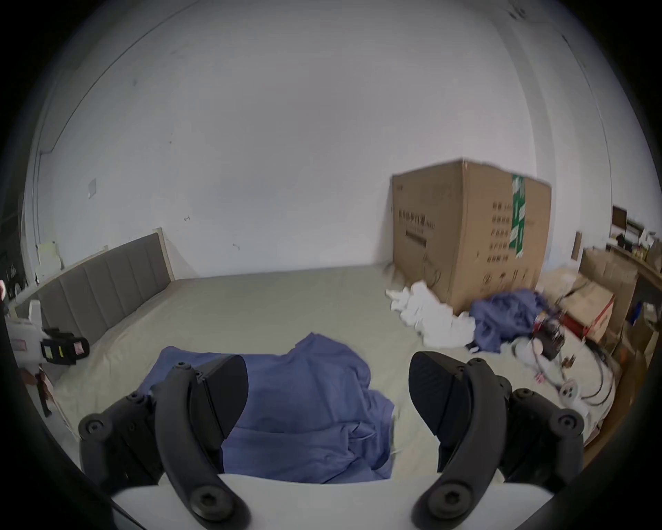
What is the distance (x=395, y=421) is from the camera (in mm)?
286

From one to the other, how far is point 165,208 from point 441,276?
159.3cm

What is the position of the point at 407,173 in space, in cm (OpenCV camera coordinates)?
(33.8, -40.8, 76.2)

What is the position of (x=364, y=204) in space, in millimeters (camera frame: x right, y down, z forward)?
(181, -331, 1028)

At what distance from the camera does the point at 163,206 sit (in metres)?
0.97

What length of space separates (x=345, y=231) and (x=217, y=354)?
86.0 cm

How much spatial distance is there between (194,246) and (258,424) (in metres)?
1.17

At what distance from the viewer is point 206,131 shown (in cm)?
83.2

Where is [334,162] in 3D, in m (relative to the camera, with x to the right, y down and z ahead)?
(0.020, -0.546, 0.943)

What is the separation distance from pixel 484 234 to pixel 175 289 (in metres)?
1.49

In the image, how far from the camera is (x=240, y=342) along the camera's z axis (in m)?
0.54

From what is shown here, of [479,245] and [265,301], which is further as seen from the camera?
[265,301]

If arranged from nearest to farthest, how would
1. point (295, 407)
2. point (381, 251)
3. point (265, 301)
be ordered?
point (295, 407)
point (265, 301)
point (381, 251)

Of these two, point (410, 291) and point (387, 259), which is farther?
point (387, 259)

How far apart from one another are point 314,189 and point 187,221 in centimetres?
83.9

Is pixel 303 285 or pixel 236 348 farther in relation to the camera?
pixel 303 285

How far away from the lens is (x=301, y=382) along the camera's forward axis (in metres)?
0.40

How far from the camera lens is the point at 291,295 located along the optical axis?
815 mm

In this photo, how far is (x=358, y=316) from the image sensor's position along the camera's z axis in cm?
64.6

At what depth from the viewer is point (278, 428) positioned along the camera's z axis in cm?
28.4

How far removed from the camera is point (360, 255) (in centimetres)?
112.4

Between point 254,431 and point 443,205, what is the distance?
76.1 cm

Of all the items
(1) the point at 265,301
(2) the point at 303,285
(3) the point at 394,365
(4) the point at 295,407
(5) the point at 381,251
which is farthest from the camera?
(5) the point at 381,251
